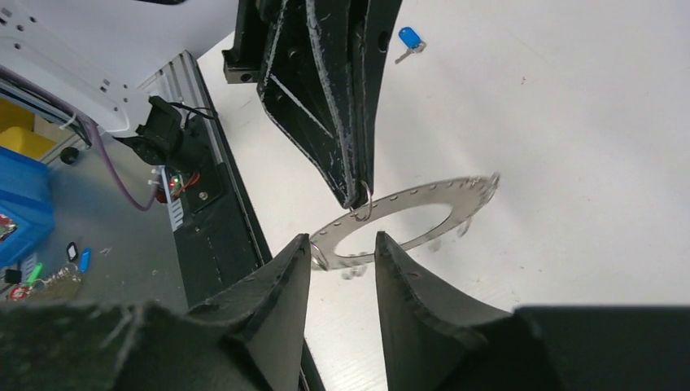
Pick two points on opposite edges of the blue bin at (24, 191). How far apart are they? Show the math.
Actual size ≈ 22.2 cm
Edge pixels: (27, 157), (27, 256)
Size in pixels = 256 - 157 = 99 px
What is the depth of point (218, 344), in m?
0.046
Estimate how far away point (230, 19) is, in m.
0.751
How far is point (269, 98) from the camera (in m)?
0.195
